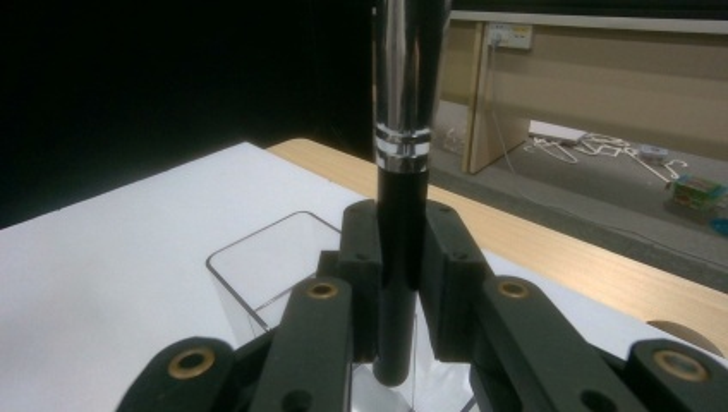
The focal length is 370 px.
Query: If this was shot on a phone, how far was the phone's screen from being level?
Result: About 57°.
